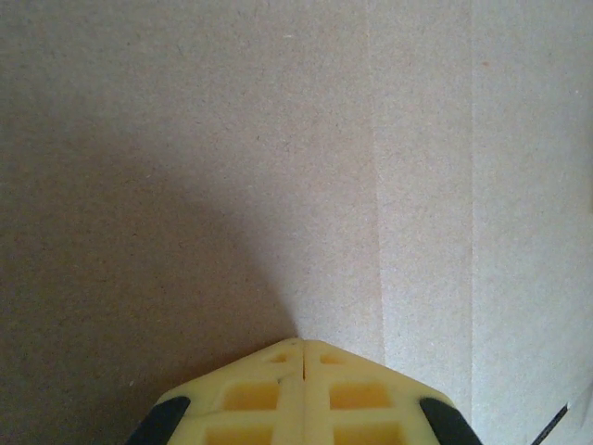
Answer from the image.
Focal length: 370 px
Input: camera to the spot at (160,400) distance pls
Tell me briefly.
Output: The depth of the spot at (160,400) is 64 millimetres.
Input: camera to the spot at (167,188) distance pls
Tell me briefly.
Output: The depth of the spot at (167,188) is 73 millimetres.
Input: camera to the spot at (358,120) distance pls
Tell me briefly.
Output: The depth of the spot at (358,120) is 100 millimetres.
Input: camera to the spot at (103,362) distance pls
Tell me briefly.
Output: The depth of the spot at (103,362) is 70 millimetres.
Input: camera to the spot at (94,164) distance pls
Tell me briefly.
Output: The depth of the spot at (94,164) is 65 millimetres.
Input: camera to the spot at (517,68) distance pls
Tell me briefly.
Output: The depth of the spot at (517,68) is 145 millimetres.
